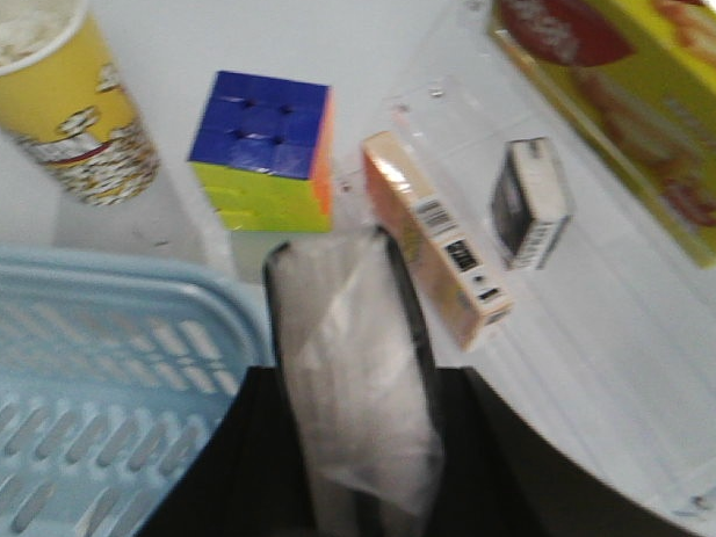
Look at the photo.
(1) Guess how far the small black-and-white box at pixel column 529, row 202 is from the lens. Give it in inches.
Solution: 12.7 in
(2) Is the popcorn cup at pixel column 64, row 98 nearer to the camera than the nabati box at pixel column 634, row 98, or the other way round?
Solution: The nabati box
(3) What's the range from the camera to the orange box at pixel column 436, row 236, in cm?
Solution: 37.7 cm
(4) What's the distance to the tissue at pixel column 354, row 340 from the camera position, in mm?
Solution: 101 mm
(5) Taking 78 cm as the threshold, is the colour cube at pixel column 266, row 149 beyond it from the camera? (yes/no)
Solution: No
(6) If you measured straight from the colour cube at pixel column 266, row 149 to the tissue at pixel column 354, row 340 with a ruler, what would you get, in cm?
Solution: 32.3 cm
